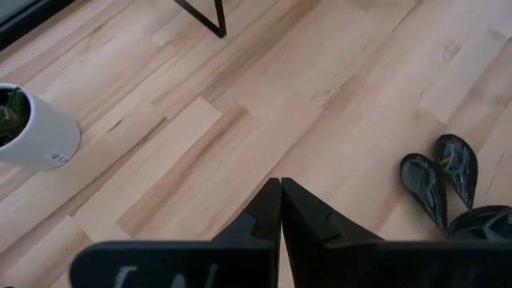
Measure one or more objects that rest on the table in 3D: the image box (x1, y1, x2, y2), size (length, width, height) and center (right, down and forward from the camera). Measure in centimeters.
1. black spoon: [400, 154, 447, 234]; [8.7, 4.5, 2.4]; [19.3, 5.4, 29.5] cm
2. black spoon: [434, 134, 478, 210]; [8.6, 4.4, 2.2]; [24.4, 3.1, 30.5] cm

